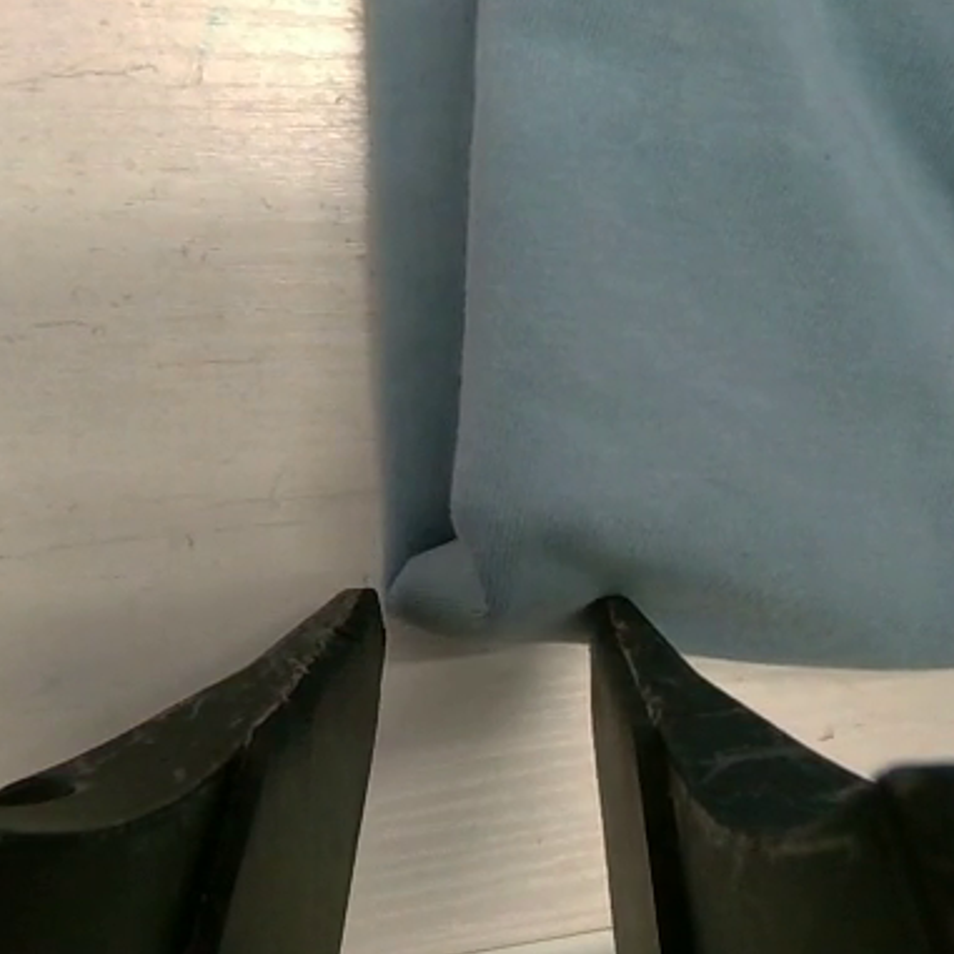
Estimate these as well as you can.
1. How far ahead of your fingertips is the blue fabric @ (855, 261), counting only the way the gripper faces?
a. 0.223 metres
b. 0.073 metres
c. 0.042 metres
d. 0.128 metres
c
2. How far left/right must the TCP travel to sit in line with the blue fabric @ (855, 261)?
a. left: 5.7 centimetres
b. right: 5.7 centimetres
b
